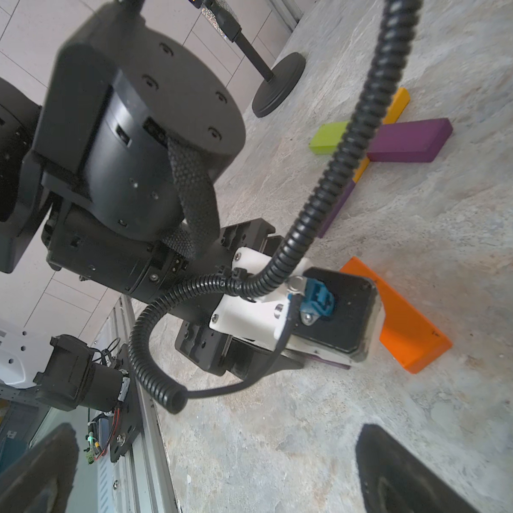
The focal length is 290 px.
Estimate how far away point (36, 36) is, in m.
0.56
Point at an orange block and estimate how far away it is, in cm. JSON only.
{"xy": [413, 339], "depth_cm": 18.0}
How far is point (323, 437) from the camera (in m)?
0.21
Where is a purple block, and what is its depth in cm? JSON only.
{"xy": [410, 141], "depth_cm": 24.5}
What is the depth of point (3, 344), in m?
0.36
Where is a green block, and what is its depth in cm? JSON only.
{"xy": [327, 137], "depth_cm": 33.9}
